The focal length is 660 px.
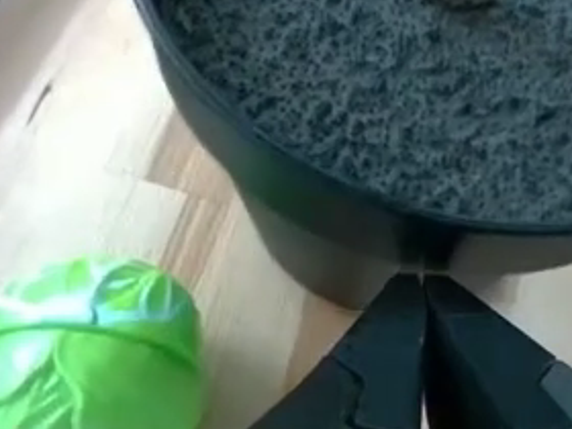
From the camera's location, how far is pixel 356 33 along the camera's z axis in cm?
12.5

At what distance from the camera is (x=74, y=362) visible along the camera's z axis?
0.14m

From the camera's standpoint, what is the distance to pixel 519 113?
0.12 metres

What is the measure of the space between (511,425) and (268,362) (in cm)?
11.9

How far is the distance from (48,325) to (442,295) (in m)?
0.09

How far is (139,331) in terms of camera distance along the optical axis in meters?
0.14

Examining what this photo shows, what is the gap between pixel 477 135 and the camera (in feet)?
0.38

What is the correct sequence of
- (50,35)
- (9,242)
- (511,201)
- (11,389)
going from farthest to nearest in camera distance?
(50,35), (9,242), (11,389), (511,201)

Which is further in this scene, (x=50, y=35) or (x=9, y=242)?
(x=50, y=35)

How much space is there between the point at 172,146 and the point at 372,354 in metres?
0.14

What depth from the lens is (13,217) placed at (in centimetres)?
19.1

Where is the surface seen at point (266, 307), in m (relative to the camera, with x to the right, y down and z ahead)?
(-0.005, 0.025, 0.181)

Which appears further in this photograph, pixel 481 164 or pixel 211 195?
pixel 211 195

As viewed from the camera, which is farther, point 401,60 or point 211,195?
point 211,195

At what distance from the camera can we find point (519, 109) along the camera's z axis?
4.68 inches

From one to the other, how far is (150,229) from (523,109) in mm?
111

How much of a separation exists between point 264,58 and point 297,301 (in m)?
0.08

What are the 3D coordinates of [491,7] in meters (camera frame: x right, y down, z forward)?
(0.042, -0.042, 0.129)

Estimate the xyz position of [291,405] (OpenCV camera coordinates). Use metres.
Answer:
(0.001, 0.019, 0.065)

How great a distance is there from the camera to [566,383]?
0.218 feet

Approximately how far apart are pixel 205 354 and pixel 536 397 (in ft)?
0.40

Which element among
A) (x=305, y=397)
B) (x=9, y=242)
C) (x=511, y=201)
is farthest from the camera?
(x=9, y=242)

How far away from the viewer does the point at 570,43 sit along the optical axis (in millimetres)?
125
